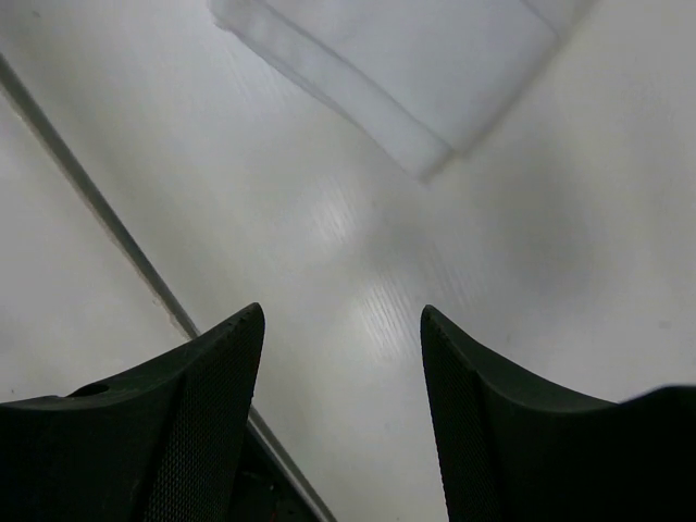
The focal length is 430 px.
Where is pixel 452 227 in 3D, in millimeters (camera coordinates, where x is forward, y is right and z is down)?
(276, 61, -19)

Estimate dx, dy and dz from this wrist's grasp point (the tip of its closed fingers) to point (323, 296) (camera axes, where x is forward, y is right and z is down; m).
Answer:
(0.176, -0.020, 0.010)

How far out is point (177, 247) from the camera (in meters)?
0.333

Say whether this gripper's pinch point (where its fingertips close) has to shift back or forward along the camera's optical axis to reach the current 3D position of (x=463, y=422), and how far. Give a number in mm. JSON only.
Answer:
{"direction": "back", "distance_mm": 64}

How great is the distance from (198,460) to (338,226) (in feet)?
0.706

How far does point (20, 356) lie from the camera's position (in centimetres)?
44.1

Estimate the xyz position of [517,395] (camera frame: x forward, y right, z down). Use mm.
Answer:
(73, 27, 24)

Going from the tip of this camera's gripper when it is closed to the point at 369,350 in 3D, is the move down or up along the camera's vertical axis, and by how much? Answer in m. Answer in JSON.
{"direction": "down", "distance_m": 0.055}

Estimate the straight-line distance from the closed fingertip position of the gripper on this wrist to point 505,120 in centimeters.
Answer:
15.7

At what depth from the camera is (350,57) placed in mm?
238

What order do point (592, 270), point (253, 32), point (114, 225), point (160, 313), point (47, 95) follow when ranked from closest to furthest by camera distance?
1. point (253, 32)
2. point (592, 270)
3. point (47, 95)
4. point (114, 225)
5. point (160, 313)

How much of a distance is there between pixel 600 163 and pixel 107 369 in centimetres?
45.6

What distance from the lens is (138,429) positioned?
6.5cm

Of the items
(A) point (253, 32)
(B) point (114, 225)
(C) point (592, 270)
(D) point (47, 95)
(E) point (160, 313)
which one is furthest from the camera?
(E) point (160, 313)

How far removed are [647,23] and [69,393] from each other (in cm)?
57.7

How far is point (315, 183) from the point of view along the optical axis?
28.2cm

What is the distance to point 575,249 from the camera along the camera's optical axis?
0.870 ft

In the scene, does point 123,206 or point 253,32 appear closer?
point 253,32

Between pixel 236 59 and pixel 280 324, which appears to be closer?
pixel 236 59

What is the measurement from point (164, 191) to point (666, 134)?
31.8 centimetres

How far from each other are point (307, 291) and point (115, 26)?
21.2 centimetres

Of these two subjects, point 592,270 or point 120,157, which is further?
point 120,157

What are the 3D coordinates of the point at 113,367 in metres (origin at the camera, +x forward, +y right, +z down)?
(0.415, -0.240, 0.107)

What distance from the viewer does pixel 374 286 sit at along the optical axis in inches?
12.25

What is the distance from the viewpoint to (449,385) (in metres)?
0.098

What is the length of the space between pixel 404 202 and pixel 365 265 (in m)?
0.056

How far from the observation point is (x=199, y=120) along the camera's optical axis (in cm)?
27.7
